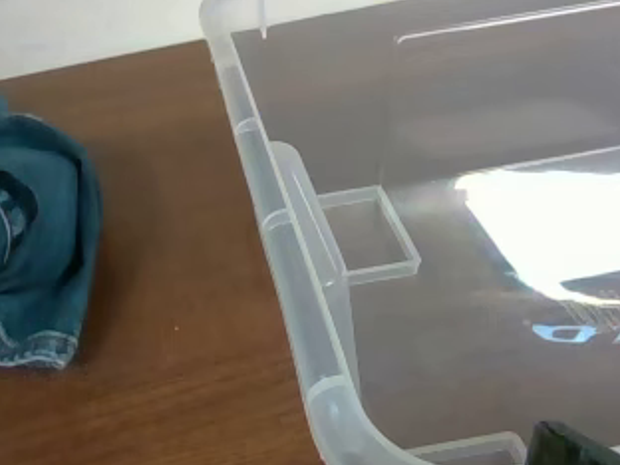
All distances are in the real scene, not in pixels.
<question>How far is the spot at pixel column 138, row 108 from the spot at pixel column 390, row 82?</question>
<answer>0.230 m</answer>
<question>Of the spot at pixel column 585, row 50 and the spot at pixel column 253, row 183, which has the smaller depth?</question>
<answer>the spot at pixel column 253, row 183</answer>
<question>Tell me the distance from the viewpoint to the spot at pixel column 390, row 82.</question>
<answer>0.360 m</answer>
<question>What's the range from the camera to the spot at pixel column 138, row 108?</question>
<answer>0.502 m</answer>
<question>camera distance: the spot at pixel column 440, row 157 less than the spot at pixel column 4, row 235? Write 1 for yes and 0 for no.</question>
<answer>0</answer>
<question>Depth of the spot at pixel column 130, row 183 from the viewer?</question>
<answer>0.423 m</answer>
